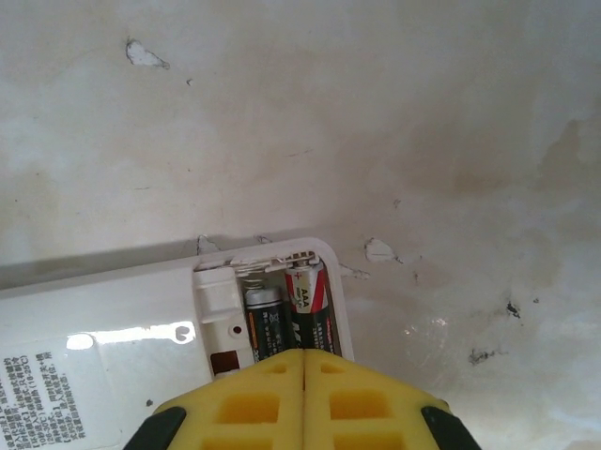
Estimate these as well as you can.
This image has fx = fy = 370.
Query: From where this photo was taken, how far away is the counter at (376, 112)?
A. 6.8 inches
B. 3.8 inches
Result: B
Query: Say how far point (389, 241) is from the counter at (376, 112).
A. 0.4 inches
B. 1.4 inches
C. 0.3 inches
D. 0.8 inches
Result: B
Query: If you stretched a string from the remote control at (103, 329) straight to the batteries at (308, 309), how long would it be?
A. 3.2 inches
B. 2.0 inches
C. 1.3 inches
Result: B
